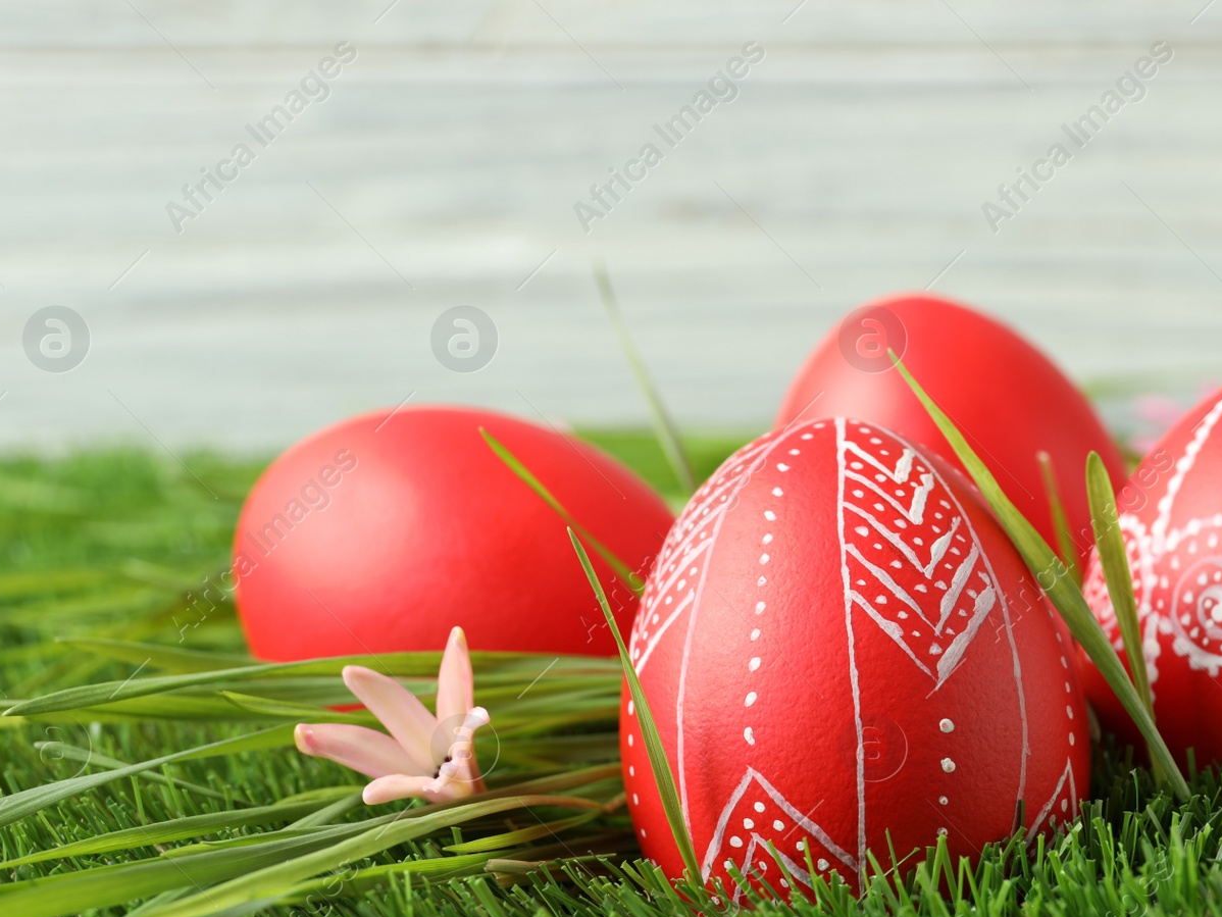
1. How far is the pink flower seen at column 408, row 734 from where the picture was taken?
18 centimeters
2. How far is the blade of green grass seen at column 310, row 666 from where the picture was taken?
19 centimeters
3. How far is the flower petal seen at column 355, row 748 from where the picture was taken?
18 centimeters
